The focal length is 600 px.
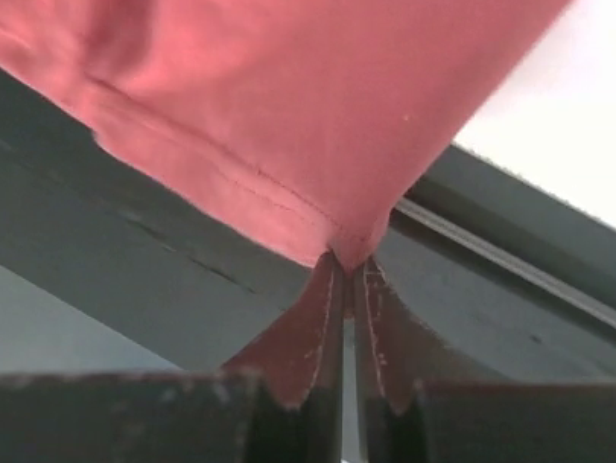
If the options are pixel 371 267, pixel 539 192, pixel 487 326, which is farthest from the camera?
pixel 487 326

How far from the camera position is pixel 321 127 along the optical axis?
182mm

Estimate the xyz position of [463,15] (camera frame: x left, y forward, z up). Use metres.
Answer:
(-0.044, 0.161, 0.061)

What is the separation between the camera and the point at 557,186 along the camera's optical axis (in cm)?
19.3

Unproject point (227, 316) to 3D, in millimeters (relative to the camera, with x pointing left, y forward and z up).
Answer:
(35, 267, -37)

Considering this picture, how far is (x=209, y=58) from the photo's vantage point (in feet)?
0.625

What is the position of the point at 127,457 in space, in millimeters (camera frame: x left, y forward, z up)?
(9, 33, -12)

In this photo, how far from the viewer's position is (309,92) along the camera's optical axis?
182 mm

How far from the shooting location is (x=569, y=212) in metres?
0.199

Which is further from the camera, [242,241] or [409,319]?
[242,241]

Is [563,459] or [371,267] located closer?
[563,459]

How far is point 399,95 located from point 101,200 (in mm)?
146

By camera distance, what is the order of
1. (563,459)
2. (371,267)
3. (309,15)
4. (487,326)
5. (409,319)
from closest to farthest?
(563,459) < (409,319) < (371,267) < (309,15) < (487,326)

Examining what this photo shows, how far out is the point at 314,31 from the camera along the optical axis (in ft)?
0.579

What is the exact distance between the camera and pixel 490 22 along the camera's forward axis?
16.1 centimetres

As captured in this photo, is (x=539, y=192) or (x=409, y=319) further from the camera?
(x=539, y=192)

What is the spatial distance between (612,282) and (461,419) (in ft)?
0.665

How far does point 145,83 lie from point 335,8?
70mm

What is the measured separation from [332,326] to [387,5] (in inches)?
4.22

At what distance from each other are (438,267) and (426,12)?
0.099m

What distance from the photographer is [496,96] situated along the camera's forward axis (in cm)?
18.5

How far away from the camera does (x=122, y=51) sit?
201 mm
